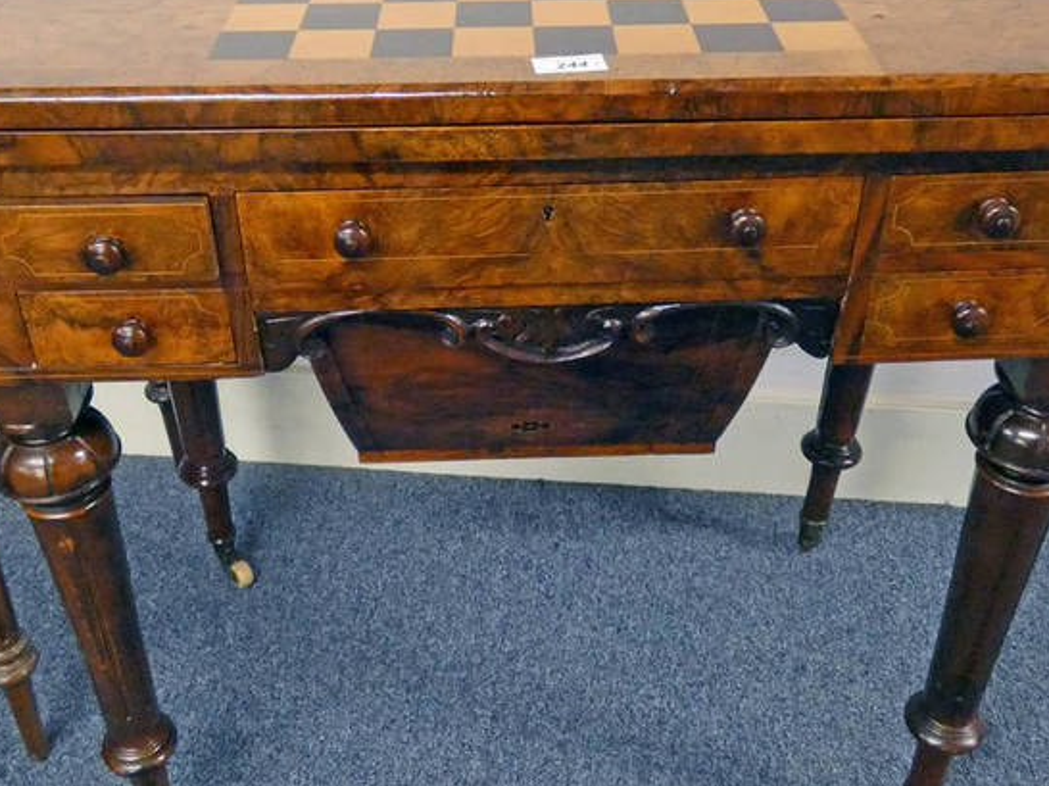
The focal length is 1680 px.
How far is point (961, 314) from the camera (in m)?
0.956
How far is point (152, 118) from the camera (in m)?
0.867
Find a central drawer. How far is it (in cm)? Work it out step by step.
Location: (544, 239)
Endpoints: (244, 250), (850, 233)
Size in pixels = √((850 - 244)² + (250 - 233)²) = 606 px
True size ≈ 33.3 cm
Depth = focal length · true size / size in pixels = 1680 · 33.3 / 606 = 92.3 cm
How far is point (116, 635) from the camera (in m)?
1.085
